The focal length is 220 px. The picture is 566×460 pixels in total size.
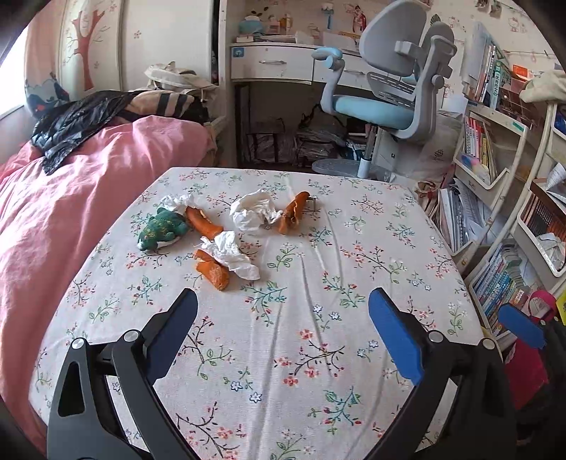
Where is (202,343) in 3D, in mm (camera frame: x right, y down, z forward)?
(-68, 98, 161)

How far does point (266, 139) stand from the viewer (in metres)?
1.310

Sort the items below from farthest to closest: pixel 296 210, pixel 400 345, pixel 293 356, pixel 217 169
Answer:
1. pixel 217 169
2. pixel 296 210
3. pixel 293 356
4. pixel 400 345

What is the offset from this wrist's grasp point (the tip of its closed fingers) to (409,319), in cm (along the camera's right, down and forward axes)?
(5.7, 0.5, -5.1)

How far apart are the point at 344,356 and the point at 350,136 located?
1.522 m

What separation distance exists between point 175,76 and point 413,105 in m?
0.915

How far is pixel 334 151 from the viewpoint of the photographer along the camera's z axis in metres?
1.392

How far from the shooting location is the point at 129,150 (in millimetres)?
390

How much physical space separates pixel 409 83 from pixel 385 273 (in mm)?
695

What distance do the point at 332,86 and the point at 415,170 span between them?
50.9 centimetres

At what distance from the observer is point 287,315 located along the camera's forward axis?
19.0 cm

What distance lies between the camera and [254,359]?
0.155 metres

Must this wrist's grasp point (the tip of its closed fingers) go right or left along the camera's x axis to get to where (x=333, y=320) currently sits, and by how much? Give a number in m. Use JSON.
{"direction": "right", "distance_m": 0.048}

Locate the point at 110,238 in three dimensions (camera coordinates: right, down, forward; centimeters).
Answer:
(-24.4, 1.2, 24.1)

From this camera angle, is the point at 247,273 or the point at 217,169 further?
the point at 217,169

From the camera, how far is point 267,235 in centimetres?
27.2

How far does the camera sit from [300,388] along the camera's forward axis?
136 millimetres

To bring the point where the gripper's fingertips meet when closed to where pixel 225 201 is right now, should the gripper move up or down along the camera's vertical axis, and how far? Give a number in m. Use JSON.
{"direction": "up", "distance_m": 0.077}

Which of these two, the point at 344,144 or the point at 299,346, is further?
the point at 344,144

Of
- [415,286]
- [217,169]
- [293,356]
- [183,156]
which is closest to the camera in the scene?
[293,356]

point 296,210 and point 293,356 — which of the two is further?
point 296,210

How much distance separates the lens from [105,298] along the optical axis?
0.174 meters

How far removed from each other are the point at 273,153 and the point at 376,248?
4.047ft

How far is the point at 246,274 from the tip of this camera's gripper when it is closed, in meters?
0.088

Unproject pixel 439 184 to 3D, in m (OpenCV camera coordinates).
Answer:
(0.710, -0.203, 0.773)

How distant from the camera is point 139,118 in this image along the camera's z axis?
1.697ft

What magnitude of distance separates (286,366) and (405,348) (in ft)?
0.372
